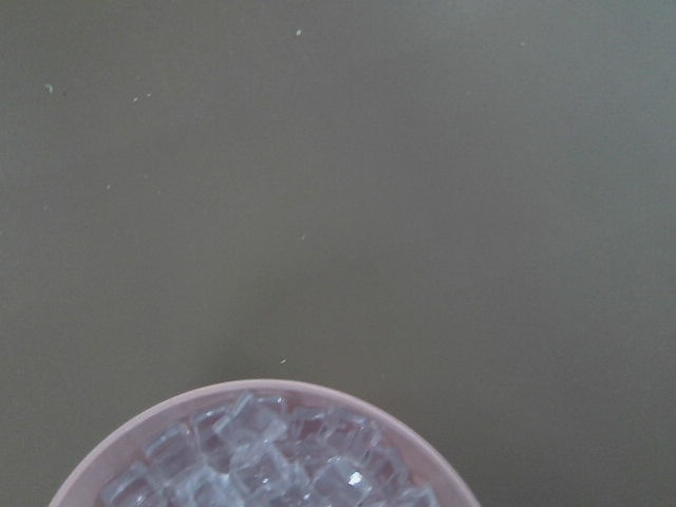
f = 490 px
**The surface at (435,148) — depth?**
0.319 m

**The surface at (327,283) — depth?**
0.303 m

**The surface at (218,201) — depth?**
0.310 m

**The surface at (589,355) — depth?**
0.299 m

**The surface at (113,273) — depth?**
0.302 m

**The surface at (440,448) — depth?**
0.289 m

